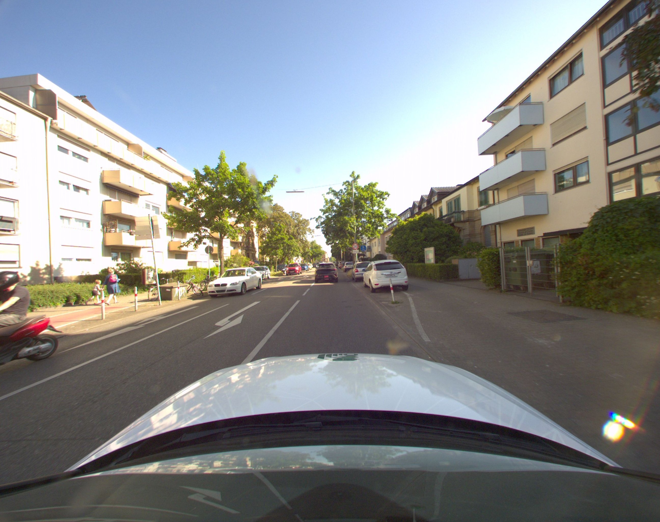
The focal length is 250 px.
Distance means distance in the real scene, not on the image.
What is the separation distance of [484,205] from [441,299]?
13767 millimetres

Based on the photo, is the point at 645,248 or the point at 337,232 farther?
the point at 337,232

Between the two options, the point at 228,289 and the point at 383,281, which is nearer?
the point at 383,281

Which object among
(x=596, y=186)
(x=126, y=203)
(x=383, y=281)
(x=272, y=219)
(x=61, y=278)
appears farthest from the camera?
(x=272, y=219)

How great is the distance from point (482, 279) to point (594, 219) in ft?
13.4

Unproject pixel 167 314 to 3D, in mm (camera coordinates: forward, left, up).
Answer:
(8672, 5870, -1903)

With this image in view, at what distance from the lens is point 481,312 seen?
245 inches

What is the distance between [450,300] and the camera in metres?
8.05

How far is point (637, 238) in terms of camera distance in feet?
17.5

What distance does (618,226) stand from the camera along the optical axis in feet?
18.0

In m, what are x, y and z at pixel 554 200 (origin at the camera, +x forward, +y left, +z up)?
(14.58, -13.00, 3.44)

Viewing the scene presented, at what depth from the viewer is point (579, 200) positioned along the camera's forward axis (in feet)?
43.1

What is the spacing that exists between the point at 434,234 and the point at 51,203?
27970 mm

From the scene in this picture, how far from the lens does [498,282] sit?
9.06 meters

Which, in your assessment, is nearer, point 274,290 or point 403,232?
point 274,290

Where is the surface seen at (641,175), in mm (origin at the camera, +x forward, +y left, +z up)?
(11858, -14746, 3952)

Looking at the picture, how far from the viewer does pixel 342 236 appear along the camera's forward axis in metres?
25.7

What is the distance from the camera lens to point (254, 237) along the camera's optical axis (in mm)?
63509

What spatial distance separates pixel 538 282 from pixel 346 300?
21.9 feet

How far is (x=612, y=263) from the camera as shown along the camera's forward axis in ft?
17.3

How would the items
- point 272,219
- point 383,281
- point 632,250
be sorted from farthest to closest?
point 272,219 > point 383,281 > point 632,250

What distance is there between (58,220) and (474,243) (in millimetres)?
30812

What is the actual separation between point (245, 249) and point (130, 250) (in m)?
32.0
